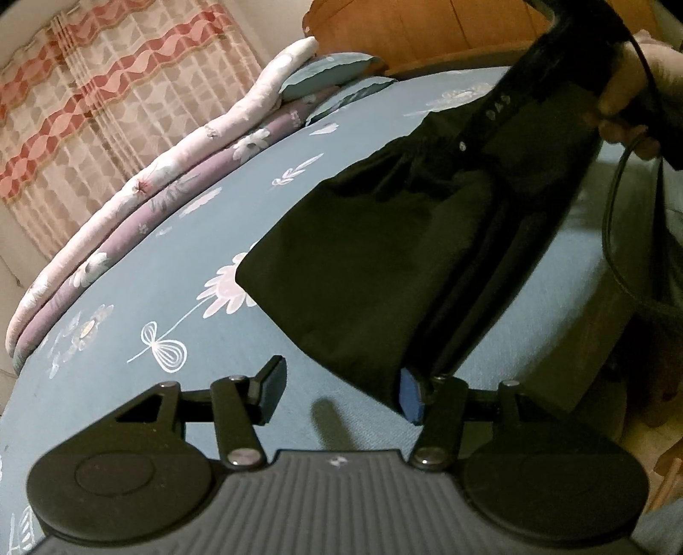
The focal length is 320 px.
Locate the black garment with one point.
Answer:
(376, 255)

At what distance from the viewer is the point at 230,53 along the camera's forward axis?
6.172 feet

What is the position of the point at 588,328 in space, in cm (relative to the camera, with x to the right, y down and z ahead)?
(12.6, 2.0, 12.4)

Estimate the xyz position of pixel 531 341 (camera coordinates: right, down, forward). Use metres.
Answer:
(0.097, 0.026, 0.137)

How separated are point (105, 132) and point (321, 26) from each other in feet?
5.707

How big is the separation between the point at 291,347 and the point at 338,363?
0.053 meters

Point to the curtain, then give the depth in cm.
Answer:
[106,98], 160.0 cm

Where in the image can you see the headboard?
[427, 30]

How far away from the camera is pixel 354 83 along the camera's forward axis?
1.092 meters

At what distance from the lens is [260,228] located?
41.9cm

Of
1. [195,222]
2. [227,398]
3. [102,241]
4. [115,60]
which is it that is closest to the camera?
[227,398]

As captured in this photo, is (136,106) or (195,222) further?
(136,106)

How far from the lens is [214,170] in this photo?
997mm

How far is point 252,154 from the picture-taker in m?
1.032

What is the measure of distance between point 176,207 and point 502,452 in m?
1.144

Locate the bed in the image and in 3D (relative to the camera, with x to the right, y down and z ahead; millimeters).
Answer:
(179,255), at (-281, -59, 513)

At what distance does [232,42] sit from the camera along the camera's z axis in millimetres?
1819

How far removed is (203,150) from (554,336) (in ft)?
3.767

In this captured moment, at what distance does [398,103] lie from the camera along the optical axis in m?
0.700

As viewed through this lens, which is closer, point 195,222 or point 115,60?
point 195,222

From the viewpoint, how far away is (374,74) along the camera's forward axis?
1124 mm
